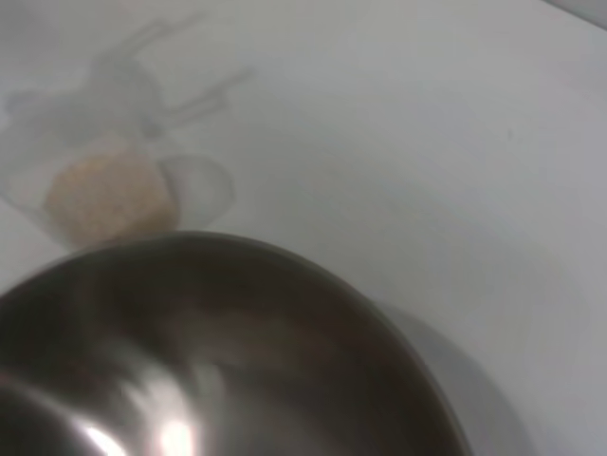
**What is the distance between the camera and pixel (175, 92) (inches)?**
~16.6 in.

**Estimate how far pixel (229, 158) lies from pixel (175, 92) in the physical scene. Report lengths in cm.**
~7.7 cm.

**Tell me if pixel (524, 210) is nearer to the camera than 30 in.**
Yes.

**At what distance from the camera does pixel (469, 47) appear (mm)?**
~408 mm.

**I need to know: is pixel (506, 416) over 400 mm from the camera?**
No.

